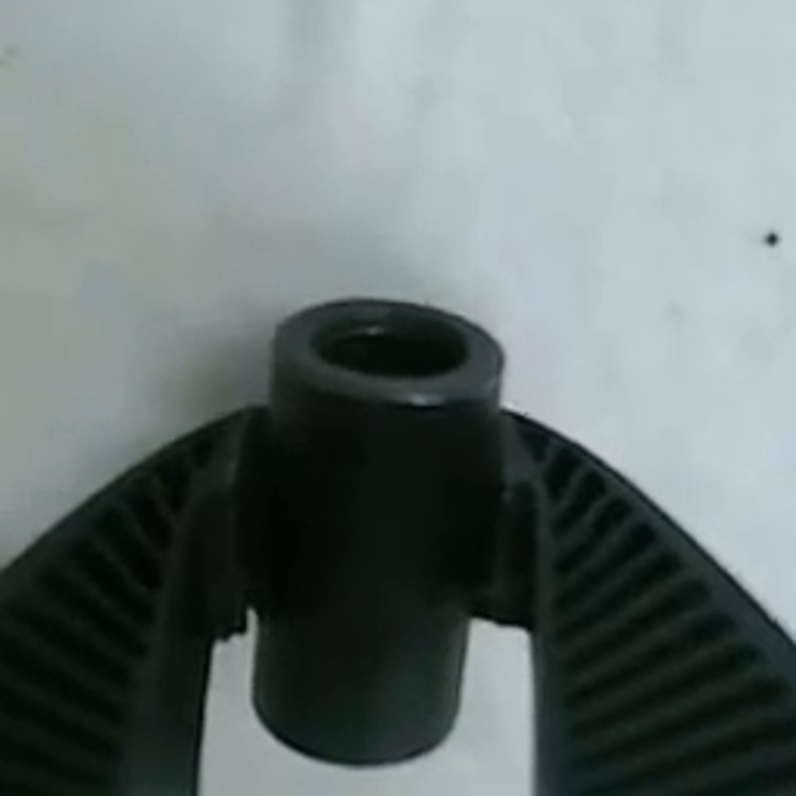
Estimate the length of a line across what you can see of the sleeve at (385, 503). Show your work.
Actual span: about 4.1 cm
Edges: (370, 767), (397, 303)
Span in pixels = sqrt((397 - 370)^2 + (767 - 303)^2) = 465 px
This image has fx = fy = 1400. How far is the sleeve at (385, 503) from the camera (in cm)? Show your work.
Depth = focal length * actual span / span in pixels = 1400 * 4.1 / 465 = 12.3 cm
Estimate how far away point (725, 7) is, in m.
0.132
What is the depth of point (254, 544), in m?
0.120
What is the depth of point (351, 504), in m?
0.115
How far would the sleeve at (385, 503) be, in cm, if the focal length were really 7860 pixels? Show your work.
Depth = focal length * actual span / span in pixels = 7860 * 4.1 / 465 = 69.3 cm
